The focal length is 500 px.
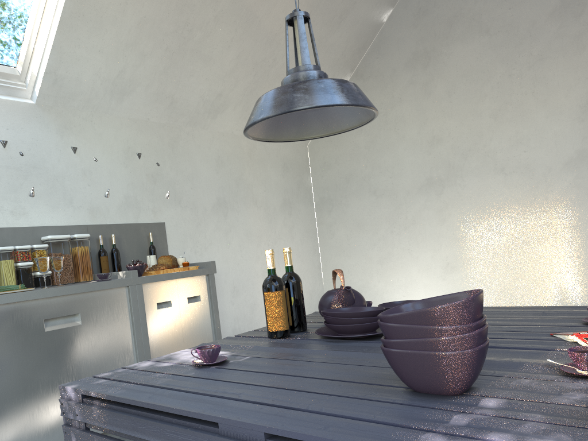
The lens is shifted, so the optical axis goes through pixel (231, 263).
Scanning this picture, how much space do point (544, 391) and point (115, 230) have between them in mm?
3398

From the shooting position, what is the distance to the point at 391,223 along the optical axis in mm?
5503

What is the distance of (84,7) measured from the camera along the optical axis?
3.33 m

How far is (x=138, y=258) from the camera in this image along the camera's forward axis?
414 centimetres

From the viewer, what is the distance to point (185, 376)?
1.49 meters

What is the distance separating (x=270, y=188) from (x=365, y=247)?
1.29 metres

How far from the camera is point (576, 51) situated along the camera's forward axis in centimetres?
426

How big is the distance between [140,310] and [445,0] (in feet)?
14.0

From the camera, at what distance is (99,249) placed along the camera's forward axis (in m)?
3.88

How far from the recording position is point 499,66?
15.3 feet

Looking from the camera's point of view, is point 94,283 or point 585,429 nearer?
point 585,429

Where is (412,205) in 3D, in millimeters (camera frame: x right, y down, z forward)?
(1923, -610, 5330)

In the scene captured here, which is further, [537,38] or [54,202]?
[537,38]

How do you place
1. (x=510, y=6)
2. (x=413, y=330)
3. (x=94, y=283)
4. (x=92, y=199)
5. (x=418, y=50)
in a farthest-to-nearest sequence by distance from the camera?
(x=418, y=50) → (x=510, y=6) → (x=92, y=199) → (x=94, y=283) → (x=413, y=330)

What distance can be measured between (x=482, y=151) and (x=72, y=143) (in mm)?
3761

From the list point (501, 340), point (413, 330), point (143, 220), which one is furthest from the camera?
point (143, 220)

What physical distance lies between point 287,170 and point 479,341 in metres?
4.94

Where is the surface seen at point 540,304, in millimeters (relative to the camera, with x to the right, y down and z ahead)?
(2826, 374, 4612)

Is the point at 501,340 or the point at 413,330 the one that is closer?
the point at 413,330

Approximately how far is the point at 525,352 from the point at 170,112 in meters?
3.71

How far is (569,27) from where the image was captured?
427 centimetres

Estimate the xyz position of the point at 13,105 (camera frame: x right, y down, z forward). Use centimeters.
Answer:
(-150, -109, 348)

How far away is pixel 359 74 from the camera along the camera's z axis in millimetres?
5600
